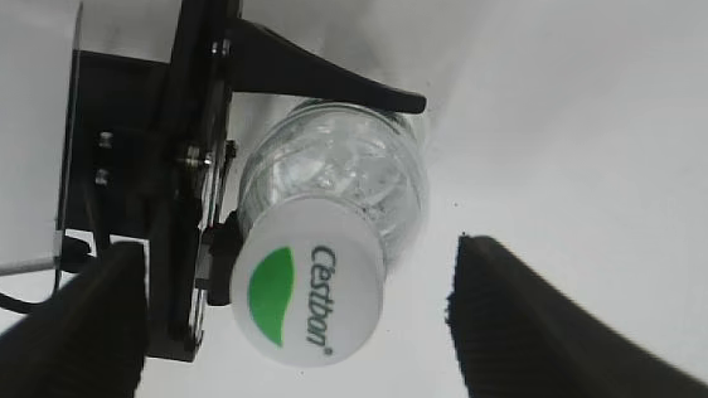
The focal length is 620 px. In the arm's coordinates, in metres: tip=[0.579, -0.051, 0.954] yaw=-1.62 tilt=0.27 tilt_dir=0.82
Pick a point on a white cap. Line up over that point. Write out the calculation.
White cap: at (309, 273)
Going straight down, the gripper lands at: (309, 268)
Gap right in the picture ≈ -0.001 m
Gap up in the picture ≈ -0.001 m
Picture right, in the arm's axes = (cos(yaw), sin(yaw)) = (cos(-1.62), sin(-1.62)) = (-0.049, -0.999)
Picture up, in the arm's axes = (-sin(yaw), cos(yaw)) = (0.999, -0.049)
Move = gap right × picture right + gap up × picture up = -0.001 × (-0.049, -0.999) + (-0.001) × (0.999, -0.049) = (-0.001, 0.001) m
New position = tip + move = (0.579, -0.051) + (-0.001, 0.001) = (0.578, -0.050) m
Distance to move = √((-0.001)² + 0.001²) = 0.001 m
Already lined up (within 0.02 m)? 0.001 < 0.02, so yes
